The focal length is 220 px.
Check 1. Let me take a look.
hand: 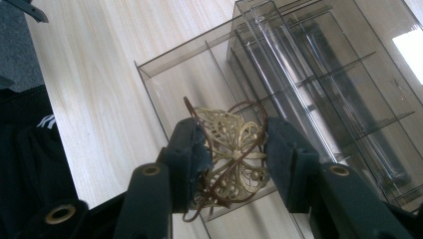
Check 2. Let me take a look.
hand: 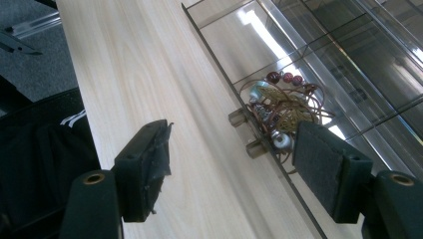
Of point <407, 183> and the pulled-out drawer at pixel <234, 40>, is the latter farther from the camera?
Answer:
yes
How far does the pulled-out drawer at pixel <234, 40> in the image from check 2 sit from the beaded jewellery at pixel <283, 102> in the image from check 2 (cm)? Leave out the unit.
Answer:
14
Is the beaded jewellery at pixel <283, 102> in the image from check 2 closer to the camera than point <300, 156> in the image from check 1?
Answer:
no
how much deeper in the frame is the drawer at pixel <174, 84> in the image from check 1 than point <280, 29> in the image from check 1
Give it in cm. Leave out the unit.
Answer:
10
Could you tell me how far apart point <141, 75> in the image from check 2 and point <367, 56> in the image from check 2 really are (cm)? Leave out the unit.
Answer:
26
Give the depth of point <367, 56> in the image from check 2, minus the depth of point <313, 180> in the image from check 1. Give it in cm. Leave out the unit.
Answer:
17
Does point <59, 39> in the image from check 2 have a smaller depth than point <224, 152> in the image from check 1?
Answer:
no
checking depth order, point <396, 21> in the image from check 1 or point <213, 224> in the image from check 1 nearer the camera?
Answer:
point <213, 224> in the image from check 1
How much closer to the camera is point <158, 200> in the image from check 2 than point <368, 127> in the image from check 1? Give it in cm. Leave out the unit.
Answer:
6
